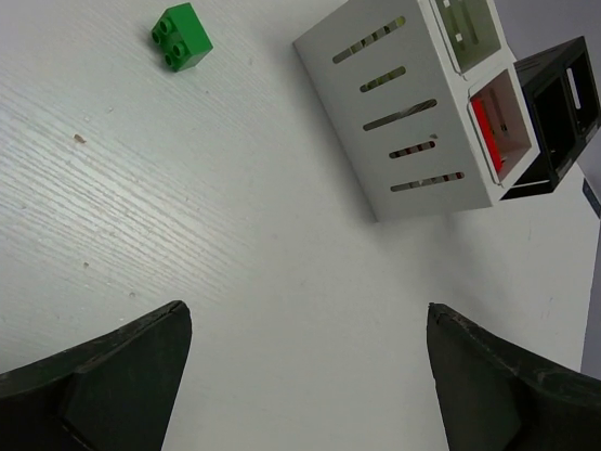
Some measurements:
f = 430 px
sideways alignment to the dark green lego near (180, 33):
Left 9.1 cm
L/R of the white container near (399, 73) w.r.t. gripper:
Right
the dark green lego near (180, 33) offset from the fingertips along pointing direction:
21.5 cm
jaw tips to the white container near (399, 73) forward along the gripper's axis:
24.2 cm
